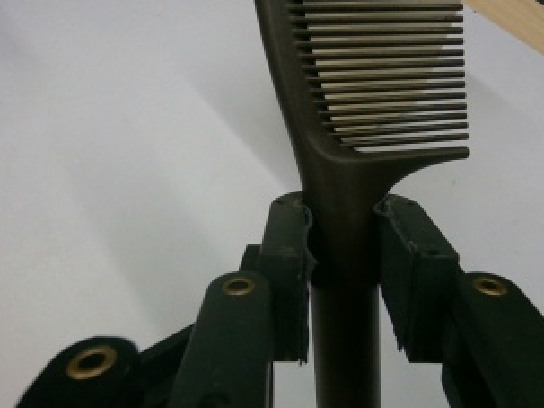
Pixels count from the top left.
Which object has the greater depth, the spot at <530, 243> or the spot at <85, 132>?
The spot at <85, 132>
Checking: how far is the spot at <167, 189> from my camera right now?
248 mm
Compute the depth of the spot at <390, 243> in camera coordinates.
85 mm
